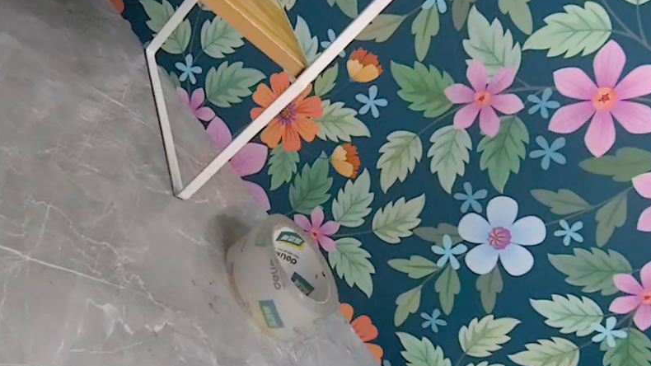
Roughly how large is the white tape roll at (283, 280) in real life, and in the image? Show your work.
Physical size ≈ 9.2 cm
Edge pixels: (253, 229), (309, 322)
Size in pixels = sqrt((309 - 253)^2 + (322 - 229)^2) = 109 px
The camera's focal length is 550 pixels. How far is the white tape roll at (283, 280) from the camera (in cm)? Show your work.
Distance = focal length * physical size / size in pixels = 550 * 9.2 / 109 = 46.4 cm
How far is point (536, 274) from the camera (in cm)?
61.7
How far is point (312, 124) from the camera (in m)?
0.661
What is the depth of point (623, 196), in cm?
56.5
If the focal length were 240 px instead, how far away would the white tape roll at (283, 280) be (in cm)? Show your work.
Distance = focal length * physical size / size in pixels = 240 * 9.2 / 109 = 20.3 cm
